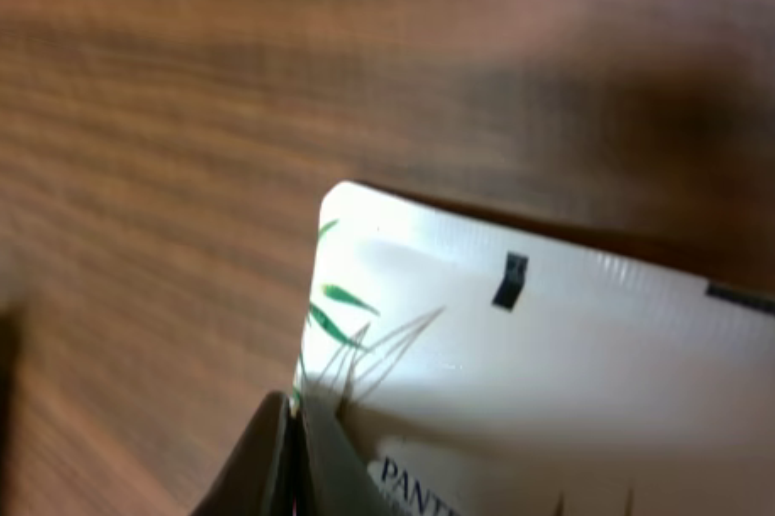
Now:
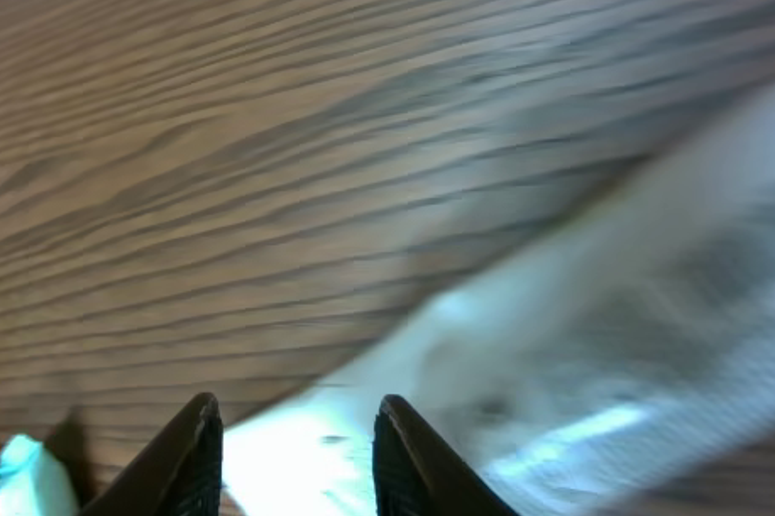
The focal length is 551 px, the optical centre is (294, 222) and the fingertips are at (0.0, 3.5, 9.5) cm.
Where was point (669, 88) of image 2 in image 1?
out of view
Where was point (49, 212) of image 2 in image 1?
[91, 9]
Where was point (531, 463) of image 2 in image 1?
out of view
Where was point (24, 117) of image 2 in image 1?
out of view
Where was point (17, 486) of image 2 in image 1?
out of view
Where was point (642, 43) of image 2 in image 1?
out of view
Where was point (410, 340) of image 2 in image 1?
out of view
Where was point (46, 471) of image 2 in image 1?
out of view
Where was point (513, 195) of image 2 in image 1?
out of view
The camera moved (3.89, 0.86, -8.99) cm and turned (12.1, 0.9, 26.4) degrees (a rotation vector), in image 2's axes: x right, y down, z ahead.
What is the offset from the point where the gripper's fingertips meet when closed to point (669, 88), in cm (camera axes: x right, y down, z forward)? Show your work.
In image 1: out of view, so can't triangulate
Estimated depth ~ 13.0 cm
Right of the camera ~ 9.0 cm
Down from the camera ~ -3.2 cm
From the fingertips = (right, down, depth) - fingertips = (9.0, -3.2, 13.0) - (0.0, 3.5, 9.5) = (9.0, -6.7, 3.5) cm
Would the fingertips close on that exact spot? no
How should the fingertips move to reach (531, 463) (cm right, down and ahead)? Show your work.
In image 1: out of view, so can't triangulate
Estimated depth ~ 15.4 cm
Right of the camera = (x - centre x) * depth / focal length = (531 - 294) * 15.4 / 551 = 6.6 cm
Down from the camera = (y - centre y) * depth / focal length = (463 - 222) * 15.4 / 551 = 6.7 cm
From the fingertips = (right, down, depth) - fingertips = (6.6, 6.7, 15.4) - (0.0, 3.5, 9.5) = (6.6, 3.2, 5.9) cm
Would the fingertips close on that exact spot? no
